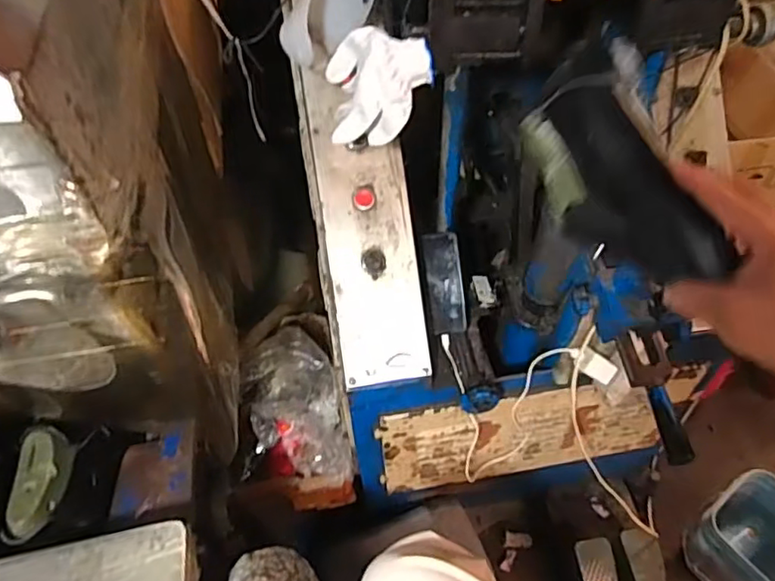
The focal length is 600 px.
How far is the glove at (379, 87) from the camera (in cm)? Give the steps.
Opposite edges: (375, 26), (375, 147)
Real size across the line of sight ≈ 14.1 cm
Size in pixels = 147 − 26 = 121 px
Depth = focal length × real size ÷ size in pixels = 600 × 14.1 ÷ 121 = 69.9 cm
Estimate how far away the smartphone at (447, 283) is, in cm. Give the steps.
Opposite edges: (436, 232), (451, 334)
Real size across the line of sight ≈ 16.3 cm
Size in pixels = √((451 − 436)² + (334 − 232)²) = 103 px
Depth = focal length × real size ÷ size in pixels = 600 × 16.3 ÷ 103 = 95.0 cm
